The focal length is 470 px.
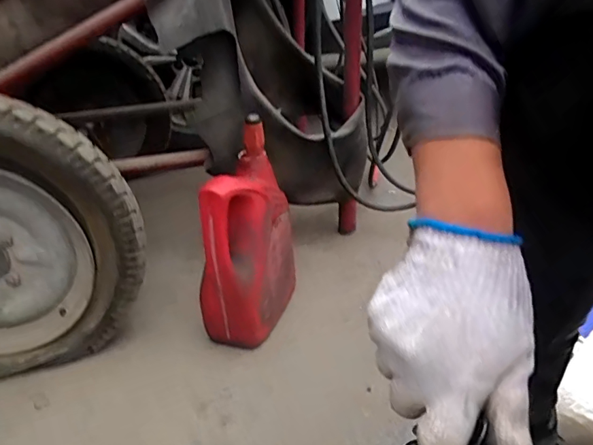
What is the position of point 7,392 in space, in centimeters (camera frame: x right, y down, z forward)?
(-45.8, 27.0, 74.9)

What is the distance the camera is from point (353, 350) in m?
0.77

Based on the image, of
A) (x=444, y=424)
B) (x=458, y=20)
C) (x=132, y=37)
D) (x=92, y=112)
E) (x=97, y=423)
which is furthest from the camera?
(x=132, y=37)

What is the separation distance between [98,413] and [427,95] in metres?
0.65

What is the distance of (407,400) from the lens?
0.28 meters

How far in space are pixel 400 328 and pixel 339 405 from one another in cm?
45.0

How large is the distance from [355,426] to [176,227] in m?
0.66

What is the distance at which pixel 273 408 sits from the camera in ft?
2.24

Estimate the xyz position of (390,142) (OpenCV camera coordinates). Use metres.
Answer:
(0.232, -0.197, 1.166)

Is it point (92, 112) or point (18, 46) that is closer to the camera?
point (18, 46)

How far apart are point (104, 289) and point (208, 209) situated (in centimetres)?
22.3

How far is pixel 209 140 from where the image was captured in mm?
891

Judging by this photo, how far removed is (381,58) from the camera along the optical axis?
1.00 metres

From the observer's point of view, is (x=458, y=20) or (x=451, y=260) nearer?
(x=451, y=260)

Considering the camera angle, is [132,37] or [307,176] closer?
[307,176]

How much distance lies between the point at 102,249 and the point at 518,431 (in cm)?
64.0

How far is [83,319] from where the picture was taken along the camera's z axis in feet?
2.57

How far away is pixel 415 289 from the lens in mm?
280

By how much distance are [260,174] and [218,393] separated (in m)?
0.35

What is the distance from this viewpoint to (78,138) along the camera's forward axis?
0.69 metres

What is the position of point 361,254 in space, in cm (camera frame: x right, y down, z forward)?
(14.5, 7.1, 105.8)

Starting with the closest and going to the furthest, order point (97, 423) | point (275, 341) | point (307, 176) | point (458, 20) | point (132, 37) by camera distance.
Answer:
point (458, 20) → point (97, 423) → point (275, 341) → point (307, 176) → point (132, 37)

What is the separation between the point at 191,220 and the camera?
3.772ft
